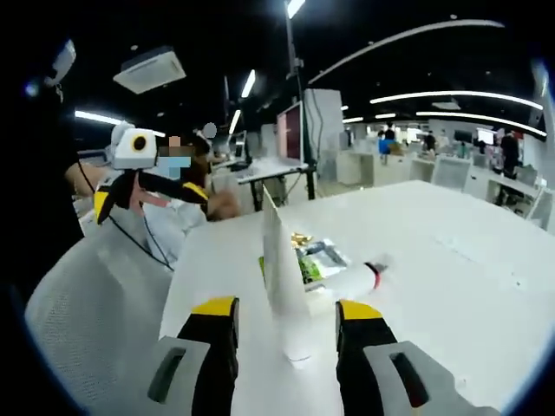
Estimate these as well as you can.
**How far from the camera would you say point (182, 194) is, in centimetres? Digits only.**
24.6

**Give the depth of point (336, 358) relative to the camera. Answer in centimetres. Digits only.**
15.9

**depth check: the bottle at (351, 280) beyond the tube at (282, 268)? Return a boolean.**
true

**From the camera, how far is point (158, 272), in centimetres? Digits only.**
30.2

